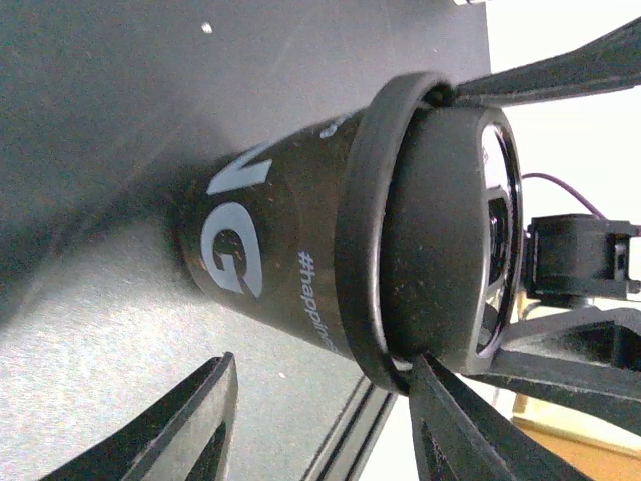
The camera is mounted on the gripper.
> Which one is less deep in the scene, point (232, 387) or point (150, 218)?
Point (232, 387)
> Which one is less deep in the scene, point (414, 356) or point (214, 333)?
Point (414, 356)
> Which one is less deep in the scene, point (336, 418) or point (285, 258)?
Point (285, 258)
